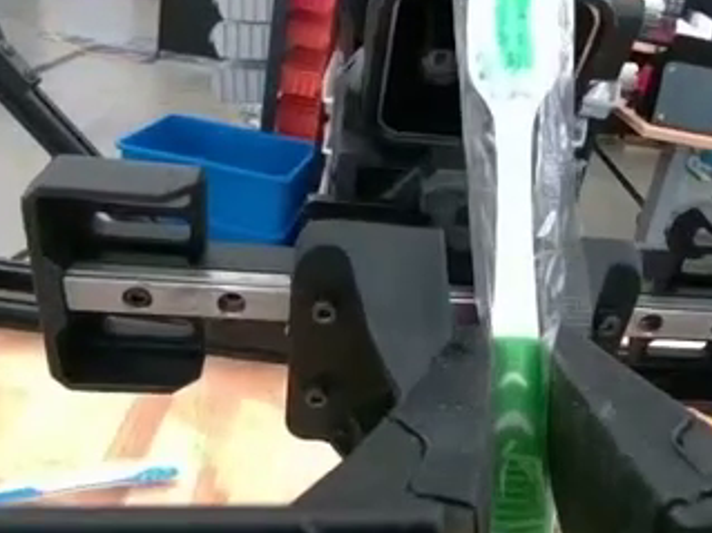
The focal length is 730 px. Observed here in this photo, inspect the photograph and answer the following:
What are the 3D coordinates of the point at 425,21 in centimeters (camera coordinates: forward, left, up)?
(15.3, -1.5, 5.3)

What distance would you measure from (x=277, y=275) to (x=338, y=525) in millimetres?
138

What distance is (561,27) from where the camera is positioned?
0.103 m

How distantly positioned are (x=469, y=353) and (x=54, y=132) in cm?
50.0

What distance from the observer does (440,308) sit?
5.67 inches

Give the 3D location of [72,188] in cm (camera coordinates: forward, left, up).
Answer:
(15.0, 5.6, 1.6)

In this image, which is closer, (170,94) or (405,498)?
(405,498)

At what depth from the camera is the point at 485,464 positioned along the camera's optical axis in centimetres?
6.6

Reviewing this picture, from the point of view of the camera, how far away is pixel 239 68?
2.606 metres

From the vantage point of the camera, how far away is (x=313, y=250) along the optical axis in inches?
5.79

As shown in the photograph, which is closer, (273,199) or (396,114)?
(396,114)

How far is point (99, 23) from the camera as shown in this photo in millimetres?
4730

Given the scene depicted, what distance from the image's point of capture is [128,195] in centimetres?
15.2

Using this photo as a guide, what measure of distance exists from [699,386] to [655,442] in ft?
0.469

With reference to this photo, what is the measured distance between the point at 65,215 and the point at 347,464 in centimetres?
11.4

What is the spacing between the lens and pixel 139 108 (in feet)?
11.678

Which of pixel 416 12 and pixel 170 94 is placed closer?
pixel 416 12
